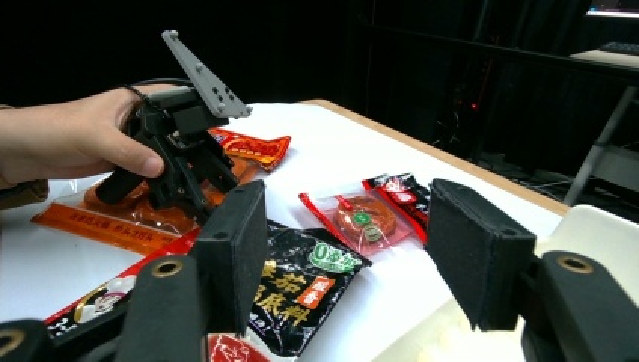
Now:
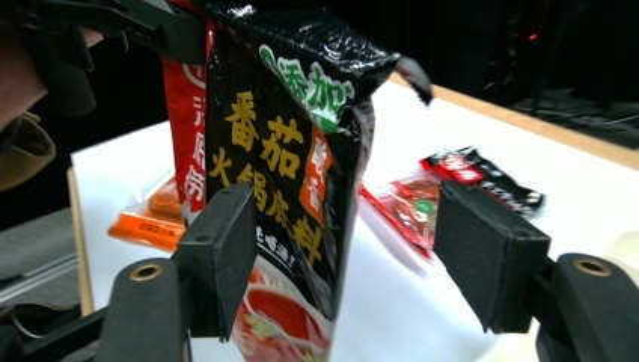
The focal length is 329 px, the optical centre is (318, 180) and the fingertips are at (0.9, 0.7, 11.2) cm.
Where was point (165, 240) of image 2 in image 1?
[97, 231]
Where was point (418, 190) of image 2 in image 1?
[357, 204]
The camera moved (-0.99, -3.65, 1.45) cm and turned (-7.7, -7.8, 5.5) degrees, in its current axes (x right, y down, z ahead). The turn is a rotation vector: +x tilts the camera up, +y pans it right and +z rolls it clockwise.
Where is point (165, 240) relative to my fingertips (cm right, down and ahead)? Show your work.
In image 1: (97, 231)
Lens distortion: small
Without the rotation = (97, 231) rotated by (7.7, 7.8, -5.5) degrees = (163, 201)
Disparity in y = 201 − 240 = -39 px
Pixels from centre = 201 − 180 = 21 px
Depth = (focal length × move down − pixels from centre × move ahead) ÷ disparity = (329 × (-3.65) − 21 × 1.45) ÷ (-39) = (-1200.85 − 30.45) ÷ (-39) = -1231.3 ÷ (-39) = 31.6 cm
Right of the camera ≈ -14.8 cm
Down from the camera ≈ 5.7 cm
From the fingertips = (right, down, depth) − fingertips = (-14.8, 5.7, 31.6) − (0.9, 0.7, 11.2) = (-15.7, 5.0, 20.4) cm
Between the fingers? no
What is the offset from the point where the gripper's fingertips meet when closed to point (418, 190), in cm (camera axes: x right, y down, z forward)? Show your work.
In image 1: (357, 204)
Lens distortion: small
Without the rotation = (357, 204) rotated by (7.7, 7.8, -5.5) degrees = (404, 154)
Disparity in y = 154 − 190 = -36 px
Pixels from centre = 154 − 180 = -26 px
Depth = (focal length × move down − pixels from centre × move ahead) ÷ disparity = (329 × (-3.65) − (-26) × 1.45) ÷ (-36) = (-1200.85 − (-37.7)) ÷ (-36) = -1163.15 ÷ (-36) = 32.3 cm
Right of the camera = (x − centre x) × depth ÷ focal length = (418 − 318) × 32.3 ÷ 329 = 9.8 cm
Down from the camera = (y − centre y) × depth ÷ focal length = (190 − 180) × 32.3 ÷ 329 = 1.0 cm
From the fingertips = (right, down, depth) − fingertips = (9.8, 1.0, 32.3) − (0.9, 0.7, 11.2) = (8.9, 0.3, 21.1) cm
Between the fingers? no
